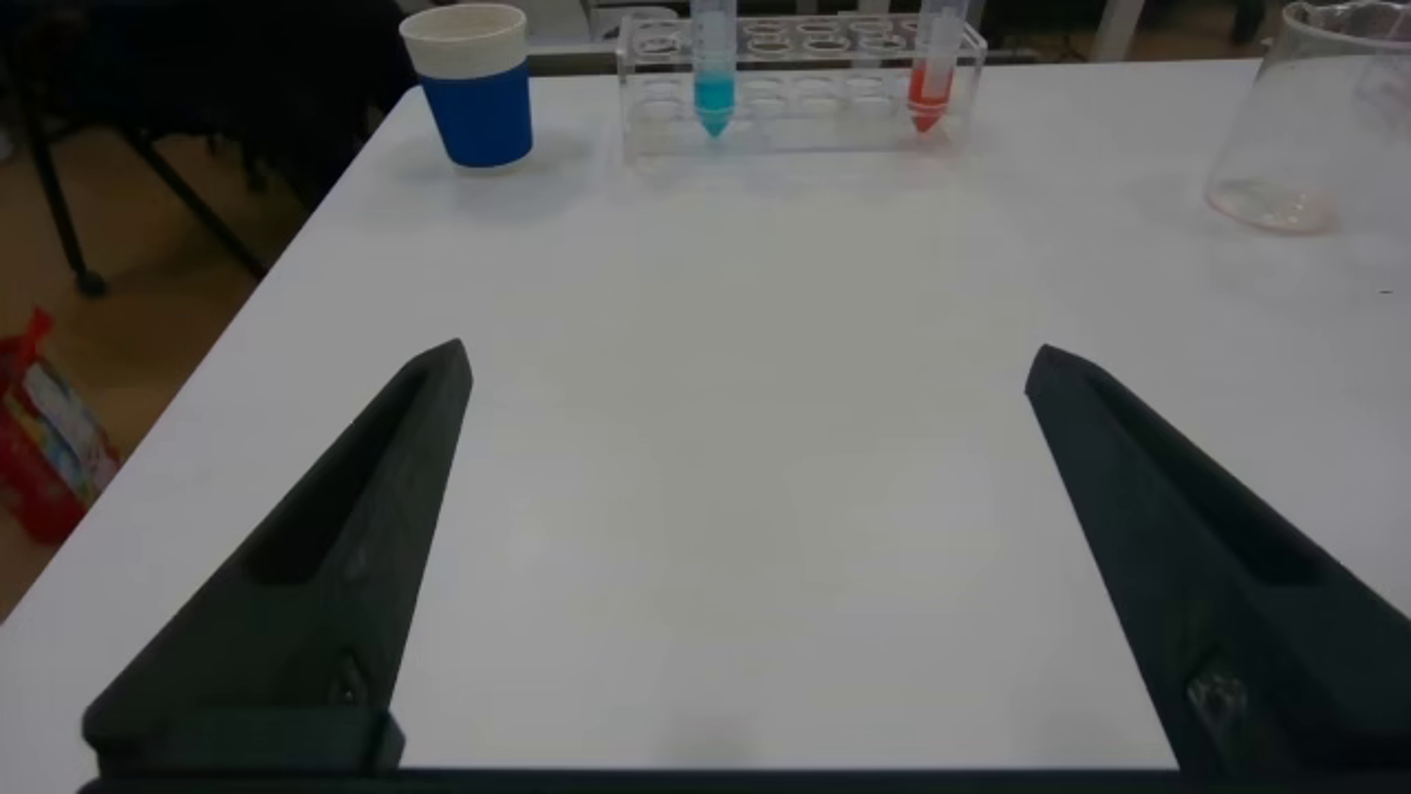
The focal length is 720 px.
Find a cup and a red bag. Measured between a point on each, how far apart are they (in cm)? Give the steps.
Cup: at (464, 40), depth ≈ 41.5 cm
Red bag: at (56, 451), depth ≈ 105.3 cm
Gap across the image ≈ 86.7 cm
Depth gap = 105.3 - 41.5 = 63.8 cm
Total distance = √(gap across the image² + depth gap²) = √(86.7² + 63.8²) = 107.6 cm
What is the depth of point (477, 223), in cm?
44.0
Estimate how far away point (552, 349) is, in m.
0.350
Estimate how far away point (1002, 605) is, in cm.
24.5
